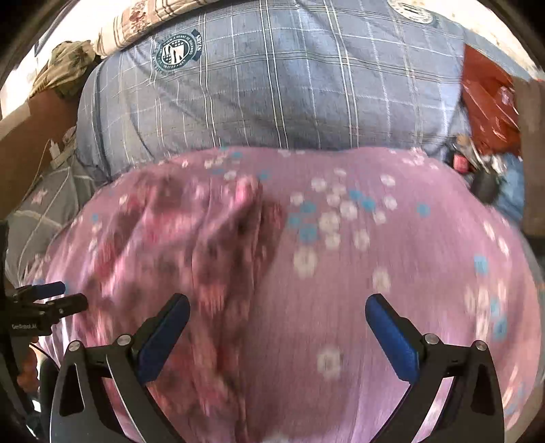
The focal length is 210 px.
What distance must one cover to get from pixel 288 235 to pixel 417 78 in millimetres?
482

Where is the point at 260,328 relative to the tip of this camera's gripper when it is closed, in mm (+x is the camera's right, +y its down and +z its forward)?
(-13, 39, 22)

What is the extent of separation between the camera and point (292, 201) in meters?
0.25

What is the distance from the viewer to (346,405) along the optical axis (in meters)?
0.10

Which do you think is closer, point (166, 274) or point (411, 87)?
point (166, 274)

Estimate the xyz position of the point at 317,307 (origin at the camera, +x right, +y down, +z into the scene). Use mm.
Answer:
(33, 60, 156)

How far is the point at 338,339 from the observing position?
0.14 metres

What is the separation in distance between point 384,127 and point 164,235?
44.1cm

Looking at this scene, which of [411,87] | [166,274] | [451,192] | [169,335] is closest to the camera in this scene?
[169,335]

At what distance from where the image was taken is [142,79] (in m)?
0.37

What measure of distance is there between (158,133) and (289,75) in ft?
1.15

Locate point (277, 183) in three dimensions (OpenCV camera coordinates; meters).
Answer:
(0.004, -0.067, 0.292)

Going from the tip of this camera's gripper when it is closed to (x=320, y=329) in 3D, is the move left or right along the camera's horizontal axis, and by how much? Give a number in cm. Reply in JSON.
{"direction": "right", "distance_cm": 3.3}

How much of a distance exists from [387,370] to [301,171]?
27.9cm

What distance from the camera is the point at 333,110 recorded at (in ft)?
1.21

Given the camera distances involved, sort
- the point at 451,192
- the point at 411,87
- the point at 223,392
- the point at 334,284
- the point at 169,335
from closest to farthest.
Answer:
the point at 169,335 < the point at 223,392 < the point at 334,284 < the point at 451,192 < the point at 411,87

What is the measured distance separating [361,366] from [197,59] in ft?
1.97

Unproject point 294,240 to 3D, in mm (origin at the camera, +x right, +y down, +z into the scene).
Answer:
(19, 9, 207)

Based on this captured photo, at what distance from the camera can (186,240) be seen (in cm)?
16.5

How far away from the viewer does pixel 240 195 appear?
7.86 inches

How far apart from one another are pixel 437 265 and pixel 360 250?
0.08m

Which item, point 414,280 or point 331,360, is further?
point 414,280

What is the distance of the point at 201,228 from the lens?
0.18 m

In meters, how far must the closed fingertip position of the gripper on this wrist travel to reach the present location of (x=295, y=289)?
0.05

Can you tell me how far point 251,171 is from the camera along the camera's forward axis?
1.089 feet

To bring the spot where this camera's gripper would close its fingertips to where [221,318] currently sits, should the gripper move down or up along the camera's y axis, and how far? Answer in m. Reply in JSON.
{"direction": "down", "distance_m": 0.026}

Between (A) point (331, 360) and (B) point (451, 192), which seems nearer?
(A) point (331, 360)
